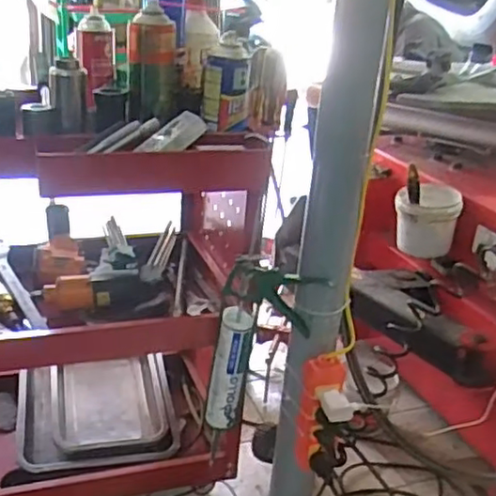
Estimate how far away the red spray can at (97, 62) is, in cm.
105.7
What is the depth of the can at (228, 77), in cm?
88.1
